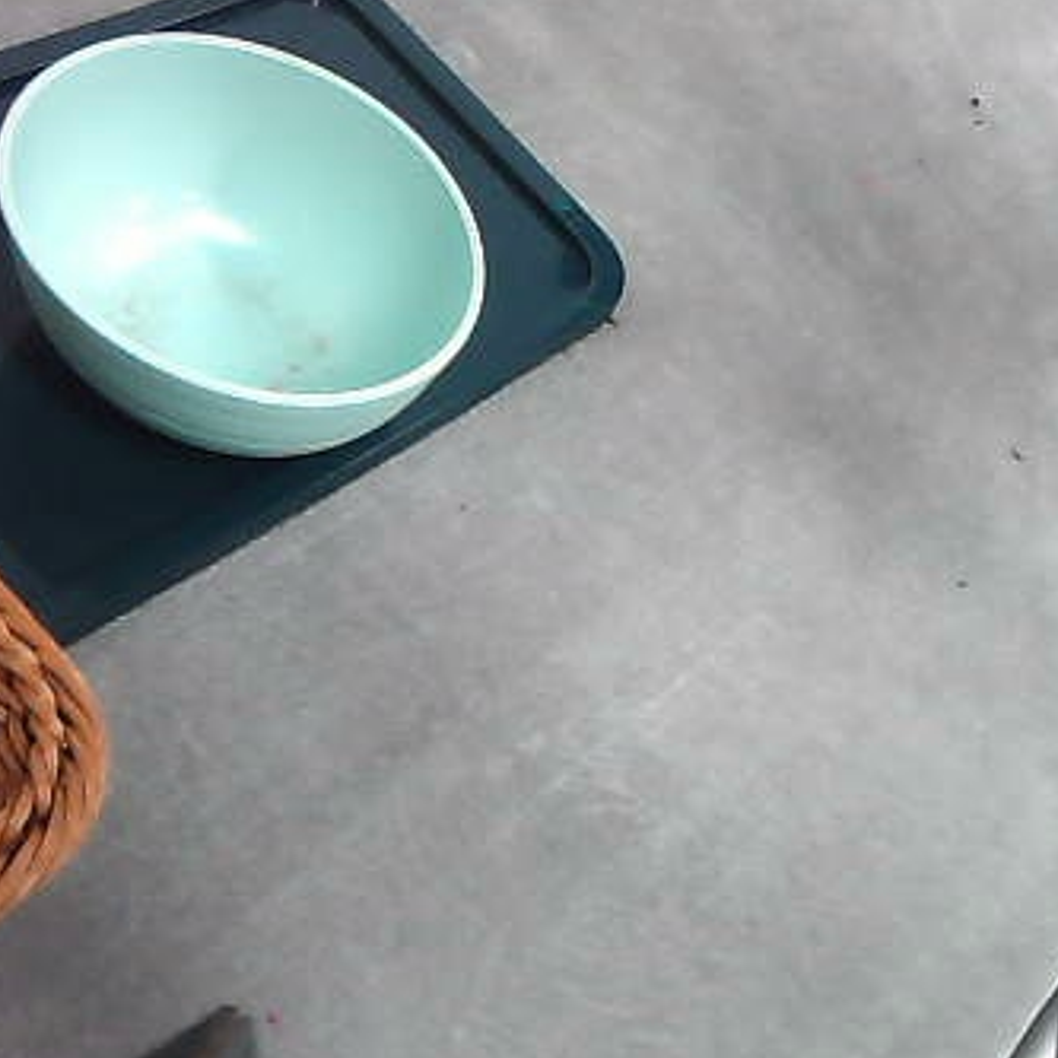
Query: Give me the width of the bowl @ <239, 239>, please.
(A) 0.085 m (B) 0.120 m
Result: B
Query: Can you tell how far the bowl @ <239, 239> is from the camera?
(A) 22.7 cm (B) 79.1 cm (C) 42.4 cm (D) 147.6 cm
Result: C
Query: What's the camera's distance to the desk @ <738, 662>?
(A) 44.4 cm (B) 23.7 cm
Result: A
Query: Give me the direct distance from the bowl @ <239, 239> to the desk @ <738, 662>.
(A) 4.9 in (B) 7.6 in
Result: B
